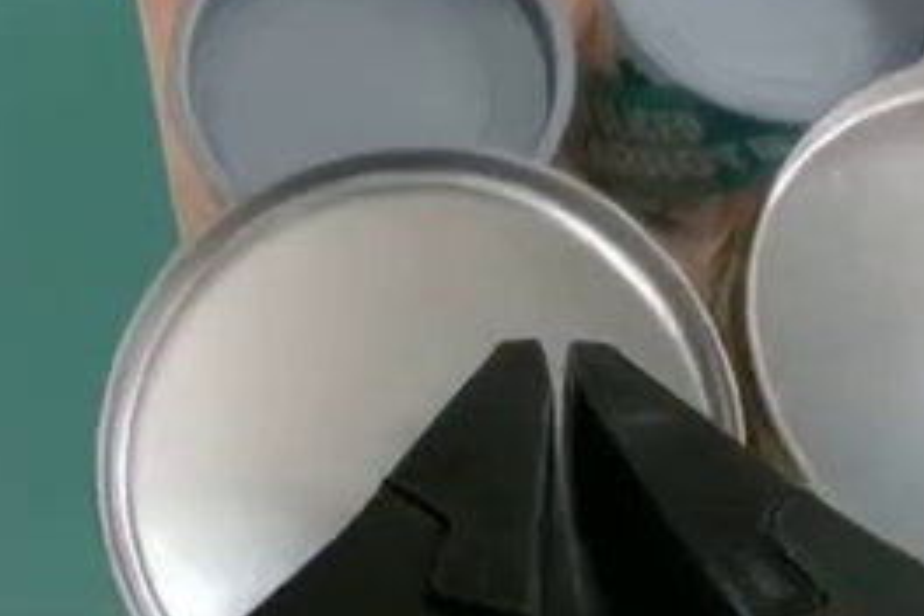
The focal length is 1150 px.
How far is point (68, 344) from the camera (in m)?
0.36
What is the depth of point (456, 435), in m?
0.08
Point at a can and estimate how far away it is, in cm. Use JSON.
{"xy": [372, 40], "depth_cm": 18.6}
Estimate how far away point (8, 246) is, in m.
0.38
